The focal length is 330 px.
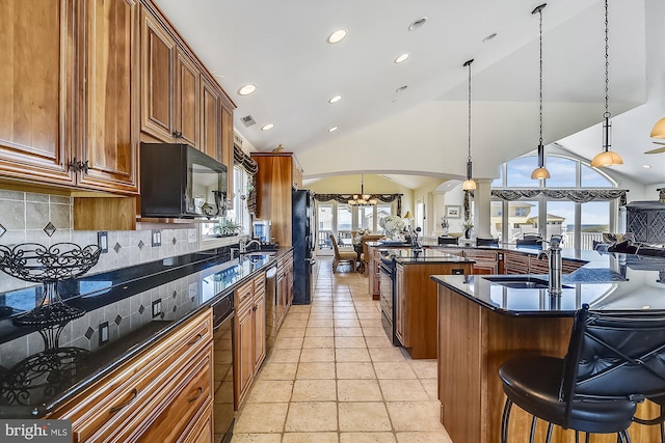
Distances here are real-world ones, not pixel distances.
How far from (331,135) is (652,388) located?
5.51 m

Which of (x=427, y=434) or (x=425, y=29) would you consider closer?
(x=427, y=434)

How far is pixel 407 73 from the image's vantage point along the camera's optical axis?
415 centimetres

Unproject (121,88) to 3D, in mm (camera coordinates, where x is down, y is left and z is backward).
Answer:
(-569, 904, -1409)

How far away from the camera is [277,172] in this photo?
4.80 metres

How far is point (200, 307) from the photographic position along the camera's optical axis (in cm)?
138

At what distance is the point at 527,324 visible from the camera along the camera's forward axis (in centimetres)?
155

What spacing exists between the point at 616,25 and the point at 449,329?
4843 mm

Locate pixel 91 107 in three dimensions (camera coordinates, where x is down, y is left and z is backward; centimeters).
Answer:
(-43, 90, -124)

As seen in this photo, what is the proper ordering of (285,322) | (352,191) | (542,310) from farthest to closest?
(352,191), (285,322), (542,310)

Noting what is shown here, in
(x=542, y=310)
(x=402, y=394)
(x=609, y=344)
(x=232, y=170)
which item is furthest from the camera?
(x=232, y=170)

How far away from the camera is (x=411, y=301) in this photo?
3016 mm

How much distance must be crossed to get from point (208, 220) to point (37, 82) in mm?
1425

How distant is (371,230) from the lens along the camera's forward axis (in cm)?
1226

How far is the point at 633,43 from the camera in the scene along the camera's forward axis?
15.0 feet

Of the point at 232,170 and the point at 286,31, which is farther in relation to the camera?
the point at 232,170

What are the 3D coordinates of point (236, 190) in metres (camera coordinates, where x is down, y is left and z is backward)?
(-0.40, 1.24, -4.26)

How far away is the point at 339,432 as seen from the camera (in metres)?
1.97

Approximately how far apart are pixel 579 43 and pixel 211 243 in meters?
5.56

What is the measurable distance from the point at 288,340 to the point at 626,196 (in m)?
11.1

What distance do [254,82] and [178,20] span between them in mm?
1007

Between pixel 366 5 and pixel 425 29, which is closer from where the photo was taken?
pixel 366 5

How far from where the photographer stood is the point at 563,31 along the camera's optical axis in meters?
4.40
